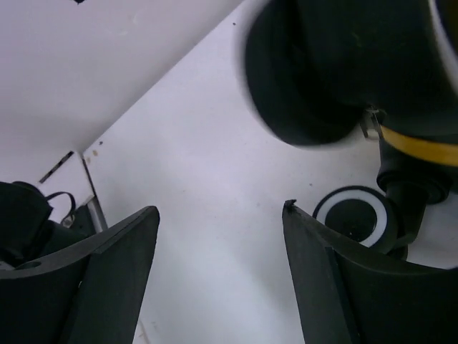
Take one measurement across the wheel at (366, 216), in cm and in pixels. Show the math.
Real span ≈ 4.8 cm
Opposite edges: (326, 196), (396, 231)
Span in the image = √((396 − 326)² + (231 − 196)²) = 78 px
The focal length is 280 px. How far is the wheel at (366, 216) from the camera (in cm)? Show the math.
Distance = focal length × real span / span in the image = 280 × 4.8 / 78 = 17.2 cm
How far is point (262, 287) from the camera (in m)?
0.24
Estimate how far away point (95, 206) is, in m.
0.45
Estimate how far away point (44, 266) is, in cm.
7.2
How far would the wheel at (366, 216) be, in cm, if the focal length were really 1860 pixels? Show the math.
Distance = focal length × real span / span in the image = 1860 × 4.8 / 78 = 114.5 cm
